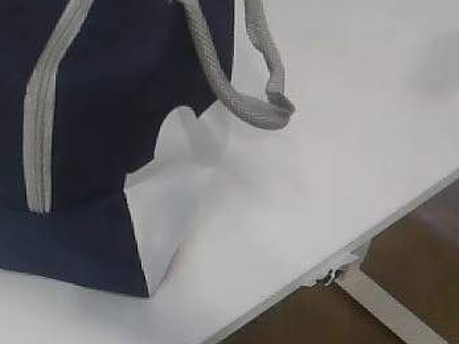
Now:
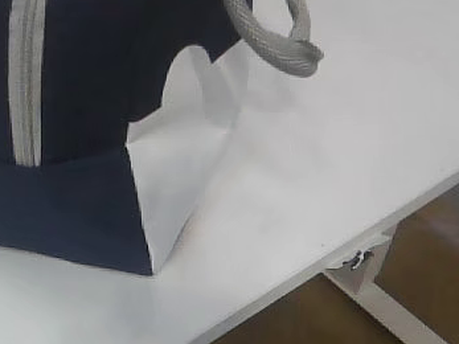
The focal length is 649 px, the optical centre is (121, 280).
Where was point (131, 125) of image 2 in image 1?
[128, 175]
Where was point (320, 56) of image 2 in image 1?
[292, 110]
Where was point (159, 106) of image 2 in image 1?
[152, 158]
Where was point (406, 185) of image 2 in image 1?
[373, 209]
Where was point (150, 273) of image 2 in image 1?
[146, 295]
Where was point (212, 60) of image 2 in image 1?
[197, 115]
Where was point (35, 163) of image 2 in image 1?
[45, 210]
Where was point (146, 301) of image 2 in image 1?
[143, 318]
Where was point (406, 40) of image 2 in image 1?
[377, 66]
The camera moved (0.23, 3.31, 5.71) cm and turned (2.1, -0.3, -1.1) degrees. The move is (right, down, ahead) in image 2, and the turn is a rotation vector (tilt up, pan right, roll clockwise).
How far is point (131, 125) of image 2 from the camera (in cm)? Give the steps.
In image 1: (128, 175)
Lens distortion: small
With the camera's turn undone = (128, 175) rotated by (-2.1, 0.3, 1.1) degrees = (133, 199)
Disparity in y = 199 - 125 = 74 px
Pixels from centre = 199 - 280 = -81 px
Depth = (focal length * move down - pixels from centre * move ahead) / disparity = (649 * 3.31 - (-81) * 5.71) / 74 = (2148.19 - (-462.51)) / 74 = 2610.7 / 74 = 35.3 cm
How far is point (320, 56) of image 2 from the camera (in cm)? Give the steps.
In image 1: (292, 110)
Lens distortion: small
With the camera's turn undone = (292, 110) rotated by (-2.1, 0.3, 1.1) degrees = (297, 138)
Disparity in y = 138 - 56 = 82 px
Pixels from centre = 138 - 280 = -142 px
Depth = (focal length * move down - pixels from centre * move ahead) / disparity = (649 * 3.31 - (-142) * 5.71) / 82 = (2148.19 - (-810.82)) / 82 = 2959.01 / 82 = 36.1 cm
